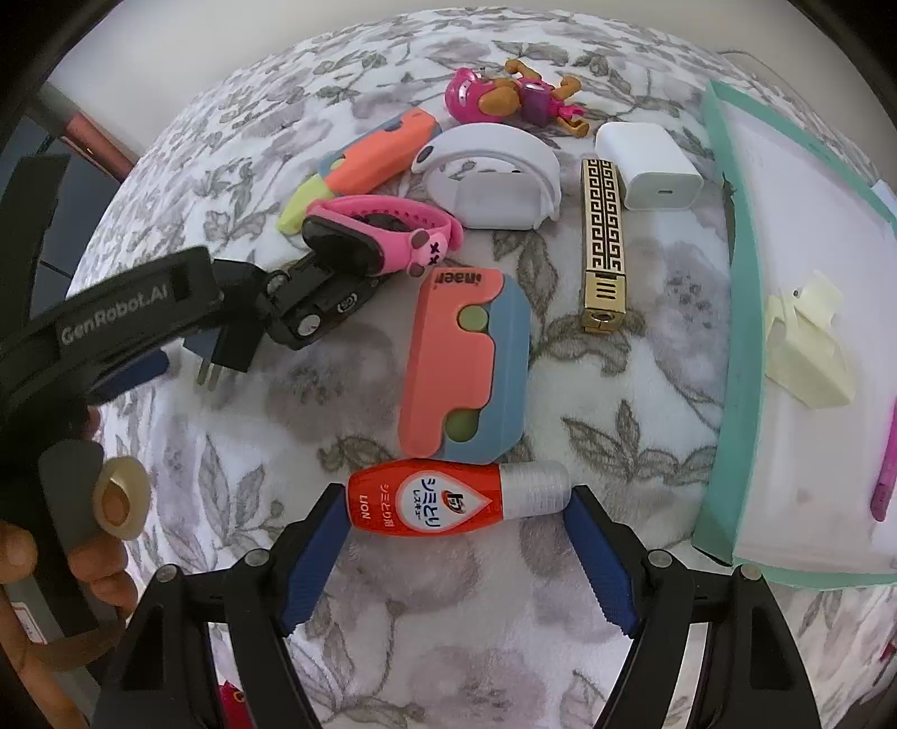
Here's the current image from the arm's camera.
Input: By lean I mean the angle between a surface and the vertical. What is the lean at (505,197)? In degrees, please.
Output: 89 degrees
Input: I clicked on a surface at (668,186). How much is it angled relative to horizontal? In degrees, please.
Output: 88 degrees
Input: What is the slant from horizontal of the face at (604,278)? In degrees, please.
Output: 3 degrees
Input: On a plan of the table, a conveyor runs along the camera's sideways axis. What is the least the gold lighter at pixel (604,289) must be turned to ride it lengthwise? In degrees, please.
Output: 81 degrees
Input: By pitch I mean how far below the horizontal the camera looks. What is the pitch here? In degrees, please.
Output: 71 degrees
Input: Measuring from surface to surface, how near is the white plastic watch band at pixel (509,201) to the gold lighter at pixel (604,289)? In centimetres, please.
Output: 1.0 cm
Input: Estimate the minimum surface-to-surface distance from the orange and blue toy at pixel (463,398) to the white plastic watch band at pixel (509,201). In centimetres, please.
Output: 3.2 cm
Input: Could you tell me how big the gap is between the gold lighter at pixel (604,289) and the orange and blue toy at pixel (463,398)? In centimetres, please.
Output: 2.0 cm
